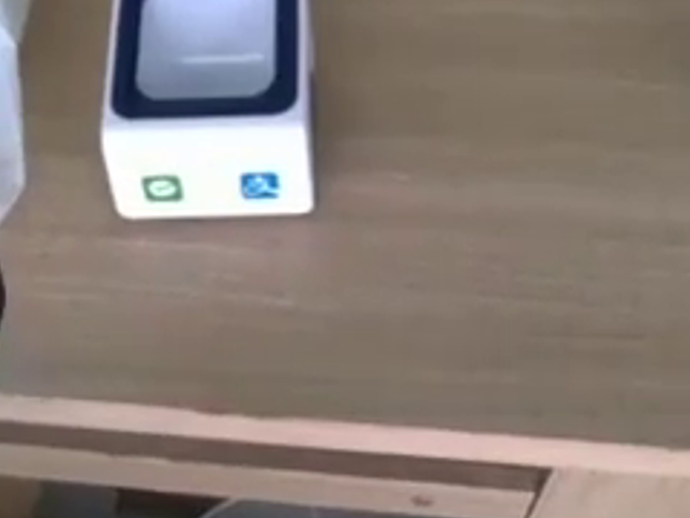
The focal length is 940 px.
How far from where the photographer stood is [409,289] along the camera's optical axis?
1.448ft

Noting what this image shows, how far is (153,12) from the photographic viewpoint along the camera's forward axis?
454 millimetres

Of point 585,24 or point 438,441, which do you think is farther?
point 585,24

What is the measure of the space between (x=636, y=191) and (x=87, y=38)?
1.019 feet

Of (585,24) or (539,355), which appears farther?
(585,24)

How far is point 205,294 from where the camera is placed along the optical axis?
0.439 metres

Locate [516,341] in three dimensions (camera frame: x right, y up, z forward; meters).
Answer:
(0.076, -0.037, 0.426)

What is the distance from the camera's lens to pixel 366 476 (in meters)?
0.492

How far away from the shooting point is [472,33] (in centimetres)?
53.8

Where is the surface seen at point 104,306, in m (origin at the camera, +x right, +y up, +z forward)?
(-0.112, -0.022, 0.435)

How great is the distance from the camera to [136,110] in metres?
0.424

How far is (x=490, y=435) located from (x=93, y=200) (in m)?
0.227

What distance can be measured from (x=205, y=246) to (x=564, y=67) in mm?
219

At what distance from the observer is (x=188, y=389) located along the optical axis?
0.410 m

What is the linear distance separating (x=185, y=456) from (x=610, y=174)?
0.857 feet

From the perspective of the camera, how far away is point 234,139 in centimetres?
42.3

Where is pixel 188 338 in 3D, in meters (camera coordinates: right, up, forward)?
(-0.071, -0.036, 0.425)

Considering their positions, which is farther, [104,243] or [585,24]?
[585,24]

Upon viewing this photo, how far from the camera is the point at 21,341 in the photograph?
42.4 centimetres

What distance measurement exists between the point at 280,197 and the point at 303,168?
0.068 ft

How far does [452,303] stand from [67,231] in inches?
7.49
